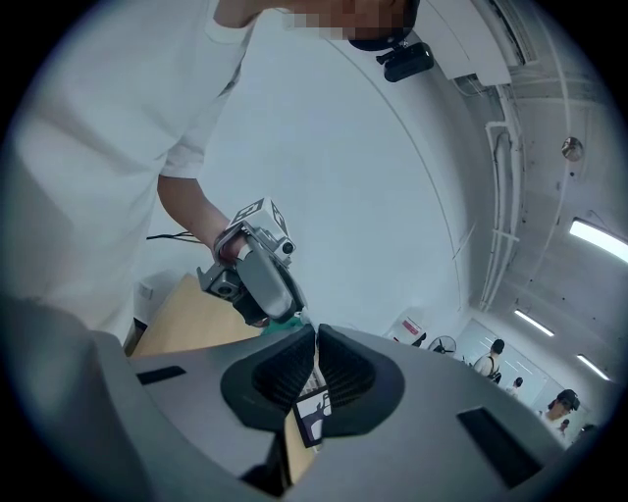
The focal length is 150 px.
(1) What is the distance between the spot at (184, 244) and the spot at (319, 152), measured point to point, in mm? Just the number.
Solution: 786
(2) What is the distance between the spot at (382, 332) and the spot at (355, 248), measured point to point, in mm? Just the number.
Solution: 1190
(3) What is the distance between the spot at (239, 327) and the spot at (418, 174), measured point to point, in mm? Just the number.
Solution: 1419
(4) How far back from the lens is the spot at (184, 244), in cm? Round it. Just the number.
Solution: 57
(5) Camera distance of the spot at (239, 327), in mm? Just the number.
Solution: 488
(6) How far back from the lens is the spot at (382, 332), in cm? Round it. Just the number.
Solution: 147
